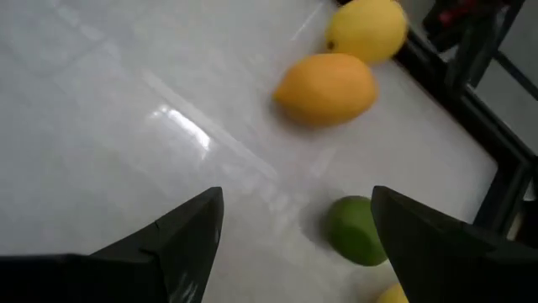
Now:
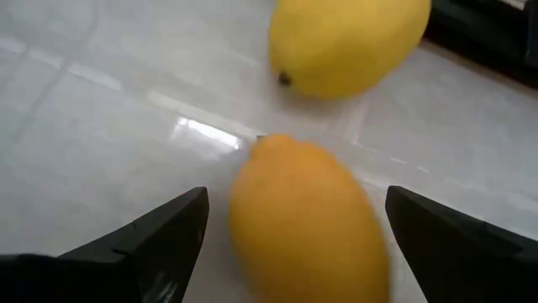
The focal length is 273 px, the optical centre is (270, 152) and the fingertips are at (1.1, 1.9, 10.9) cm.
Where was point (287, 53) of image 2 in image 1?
[339, 32]
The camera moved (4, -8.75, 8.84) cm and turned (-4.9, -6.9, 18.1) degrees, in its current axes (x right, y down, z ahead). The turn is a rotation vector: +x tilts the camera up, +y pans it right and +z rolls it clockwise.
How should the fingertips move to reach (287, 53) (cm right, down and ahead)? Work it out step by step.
Same point in image 1: (339, 32)
Lens distortion: small
Corrected for the turn = (339, 32) rotated by (4.9, 6.9, -18.1) degrees = (330, -23)
Shift in y = -23 - 53 = -76 px
Pixels from centre = -23 - 152 = -175 px
Depth = (focal length × move down - pixels from centre × move ahead) / shift = (273 × (-8.75) - (-175) × 8.84) / (-76) = (-2388.75 - (-1547)) / (-76) = -841.75 / (-76) = 11.1 cm
Right of the camera = (x - centre x) × depth / focal length = (287 - 270) × 11.1 / 273 = 0.7 cm
Down from the camera = (y - centre y) × depth / focal length = (53 - 152) × 11.1 / 273 = -4.0 cm
From the fingertips = (right, down, depth) - fingertips = (0.7, -4.0, 11.1) - (1.1, 1.9, 10.9) = (-0.4, -5.9, 0.2) cm
Between the fingers? no
